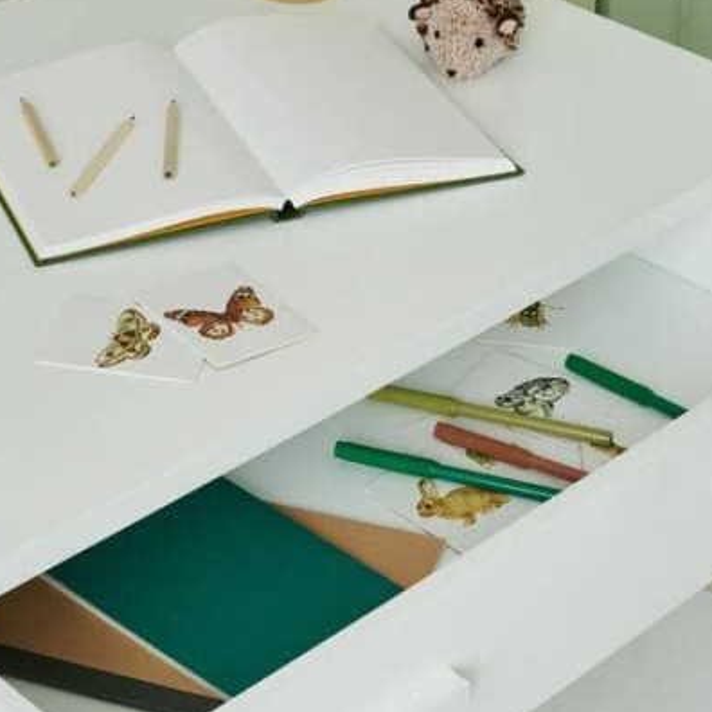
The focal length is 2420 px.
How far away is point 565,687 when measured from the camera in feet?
4.95

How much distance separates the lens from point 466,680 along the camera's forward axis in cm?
127

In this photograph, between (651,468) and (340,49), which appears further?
(340,49)

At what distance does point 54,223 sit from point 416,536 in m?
0.29

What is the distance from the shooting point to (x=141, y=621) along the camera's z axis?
1.36m

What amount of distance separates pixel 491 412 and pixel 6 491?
393 millimetres

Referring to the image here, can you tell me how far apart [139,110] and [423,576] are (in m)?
0.39

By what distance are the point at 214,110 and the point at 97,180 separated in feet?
0.40

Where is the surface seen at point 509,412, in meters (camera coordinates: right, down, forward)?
(0.10, 0.04, 1.53)

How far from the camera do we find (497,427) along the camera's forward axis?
1.53 metres

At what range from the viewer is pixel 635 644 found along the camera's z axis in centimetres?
163

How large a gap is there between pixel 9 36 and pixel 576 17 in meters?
0.41

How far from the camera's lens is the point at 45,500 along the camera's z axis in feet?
4.05

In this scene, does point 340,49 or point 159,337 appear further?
point 340,49

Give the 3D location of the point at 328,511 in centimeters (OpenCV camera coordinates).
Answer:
(-2, 9, 146)

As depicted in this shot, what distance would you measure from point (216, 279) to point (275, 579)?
18cm

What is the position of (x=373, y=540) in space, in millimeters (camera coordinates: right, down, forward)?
(10, 109, 1423)

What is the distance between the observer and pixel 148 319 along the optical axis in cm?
139

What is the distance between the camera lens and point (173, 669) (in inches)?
52.2

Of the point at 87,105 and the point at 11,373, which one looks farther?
the point at 87,105

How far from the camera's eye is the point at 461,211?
4.94 ft
